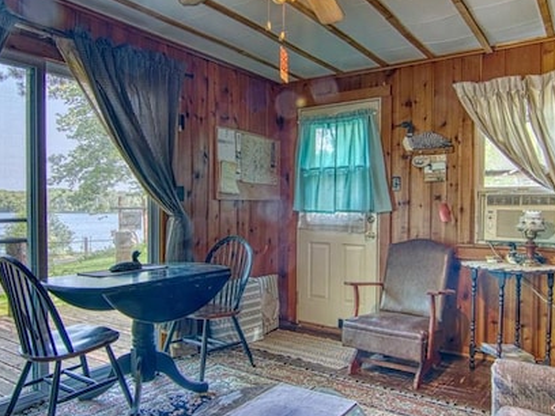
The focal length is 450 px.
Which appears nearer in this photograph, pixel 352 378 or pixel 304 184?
pixel 352 378

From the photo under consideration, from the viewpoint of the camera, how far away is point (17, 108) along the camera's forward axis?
257 cm

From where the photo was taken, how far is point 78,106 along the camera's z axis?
9.41ft

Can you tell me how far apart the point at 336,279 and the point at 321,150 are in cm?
123

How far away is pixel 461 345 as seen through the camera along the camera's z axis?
11.5ft

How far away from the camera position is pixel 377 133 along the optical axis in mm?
3932

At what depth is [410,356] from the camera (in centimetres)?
285

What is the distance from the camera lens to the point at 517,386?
167cm

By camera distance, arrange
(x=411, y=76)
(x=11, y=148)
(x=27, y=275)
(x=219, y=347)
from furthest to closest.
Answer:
(x=411, y=76) → (x=219, y=347) → (x=11, y=148) → (x=27, y=275)

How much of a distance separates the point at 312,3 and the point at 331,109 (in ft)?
7.46

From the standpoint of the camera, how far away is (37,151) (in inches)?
103

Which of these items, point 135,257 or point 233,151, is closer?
point 135,257

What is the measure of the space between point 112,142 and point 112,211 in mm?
484

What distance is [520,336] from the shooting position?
322 centimetres

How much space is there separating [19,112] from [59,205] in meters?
0.58

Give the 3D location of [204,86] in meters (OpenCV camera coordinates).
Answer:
(-0.59, -1.00, 3.68)

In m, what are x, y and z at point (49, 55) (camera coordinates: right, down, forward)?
(-1.33, -0.89, 2.65)

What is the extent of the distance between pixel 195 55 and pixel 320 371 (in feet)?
8.48

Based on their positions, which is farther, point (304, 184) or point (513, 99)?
point (304, 184)

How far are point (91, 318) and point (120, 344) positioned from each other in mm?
294

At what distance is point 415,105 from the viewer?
374 cm

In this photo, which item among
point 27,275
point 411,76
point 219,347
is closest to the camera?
point 27,275

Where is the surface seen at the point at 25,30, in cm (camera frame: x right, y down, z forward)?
(-138, -98, 250)
